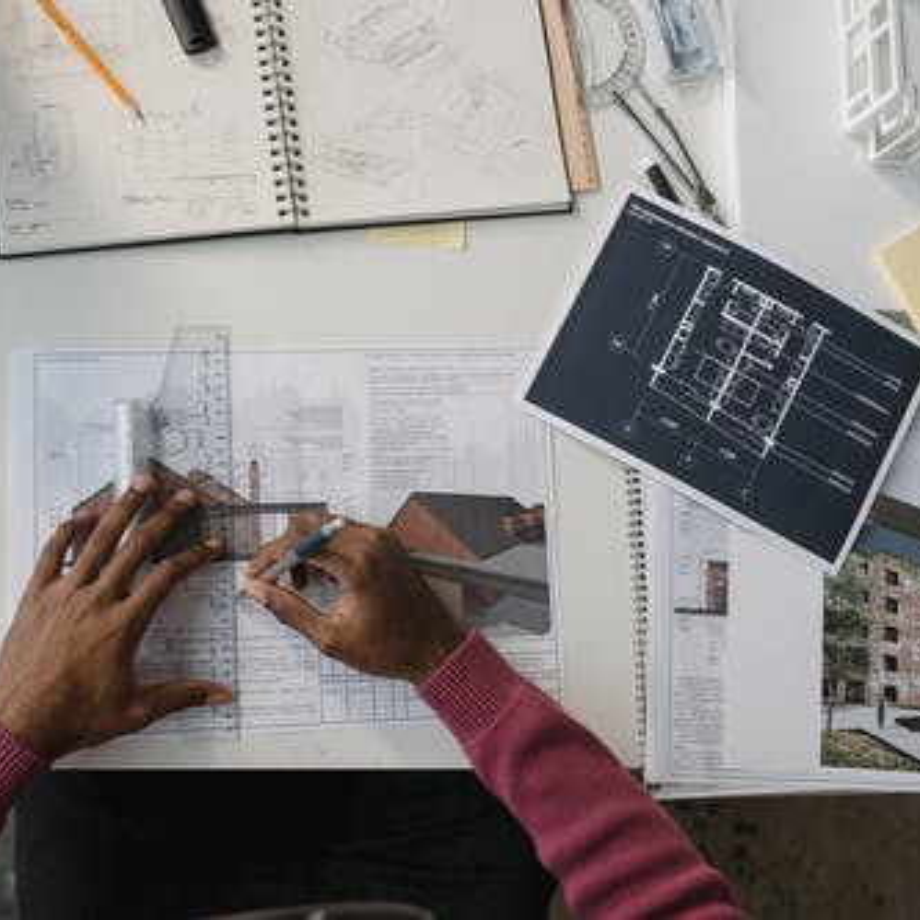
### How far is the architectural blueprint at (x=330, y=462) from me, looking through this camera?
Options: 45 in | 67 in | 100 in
45 in

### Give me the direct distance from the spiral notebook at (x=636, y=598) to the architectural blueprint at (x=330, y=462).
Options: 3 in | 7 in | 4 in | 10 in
10 in

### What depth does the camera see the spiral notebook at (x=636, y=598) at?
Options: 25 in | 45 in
45 in

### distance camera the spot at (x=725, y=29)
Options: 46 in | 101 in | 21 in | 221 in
46 in

